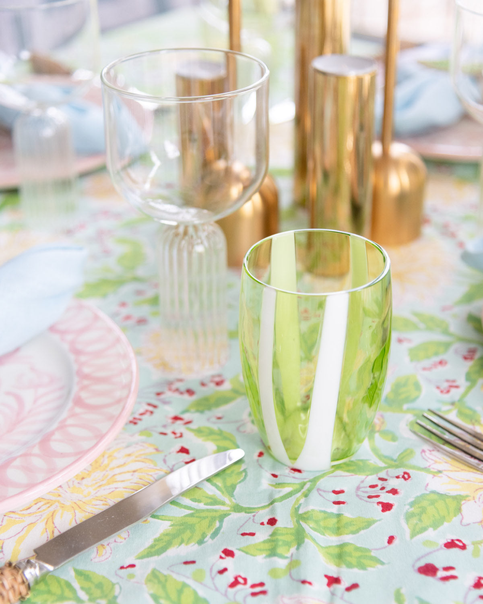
how far away is the spot at pixel (413, 489) from the camera in this shot
Measure in millimetres. Number only.
516
how far away is the clear wine glass at pixel (188, 176) from the camera in this shot
Measure in millimetres. Number only.
601
how far away is the green glass tumbler at pixel (315, 341) from the camera in this shot
Measure in millimetres. Number only.
491
how far away is the spot at pixel (46, 504) from the camera in this shot
Measure in millimetres. Number only.
512
how far away is the spot at pixel (166, 392) from the camera in this shot
Measure in millimetres. Number only.
591
how far away is the spot at pixel (368, 320) from the camera in this shot
Measure in millimetres. Number only.
496
